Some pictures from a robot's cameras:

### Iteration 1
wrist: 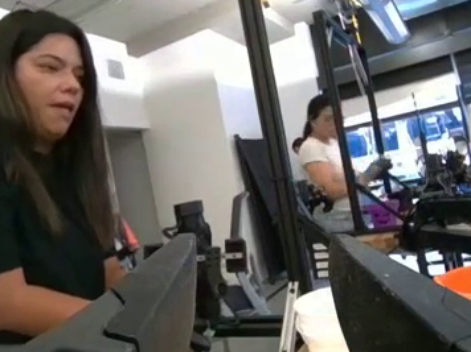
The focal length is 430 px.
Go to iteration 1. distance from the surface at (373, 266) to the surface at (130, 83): 14.5 feet
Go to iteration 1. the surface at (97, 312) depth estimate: 0.2 feet

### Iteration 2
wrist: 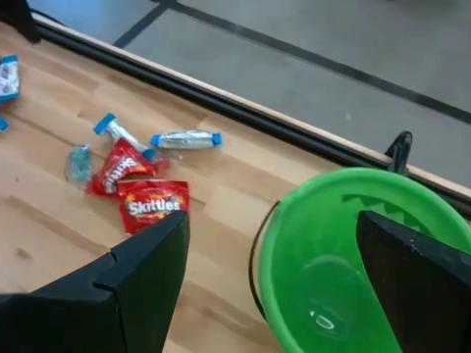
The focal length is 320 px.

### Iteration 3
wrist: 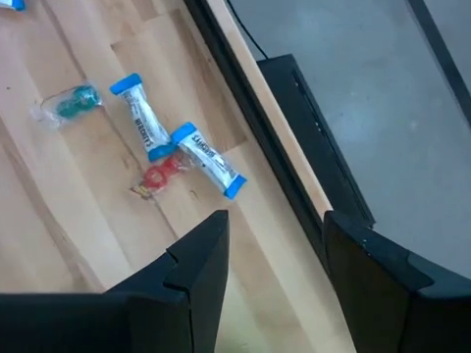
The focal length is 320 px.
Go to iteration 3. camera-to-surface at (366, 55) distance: 4.2 feet
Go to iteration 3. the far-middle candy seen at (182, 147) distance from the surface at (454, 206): 4.5 feet
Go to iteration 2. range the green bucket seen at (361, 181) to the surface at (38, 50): 1.8 feet
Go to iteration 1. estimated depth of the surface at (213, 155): 13.1 feet
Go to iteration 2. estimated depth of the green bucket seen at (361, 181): 0.9 feet
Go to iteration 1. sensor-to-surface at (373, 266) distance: 0.3 feet
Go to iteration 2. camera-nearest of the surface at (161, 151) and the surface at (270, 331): the surface at (270, 331)
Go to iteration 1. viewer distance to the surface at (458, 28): 14.0 feet
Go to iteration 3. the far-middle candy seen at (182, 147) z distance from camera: 1.1 feet
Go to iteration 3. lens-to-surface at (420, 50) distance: 4.4 feet
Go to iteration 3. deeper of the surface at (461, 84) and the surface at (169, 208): the surface at (461, 84)
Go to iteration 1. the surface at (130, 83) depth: 14.0 feet
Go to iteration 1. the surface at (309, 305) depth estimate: 2.2 feet
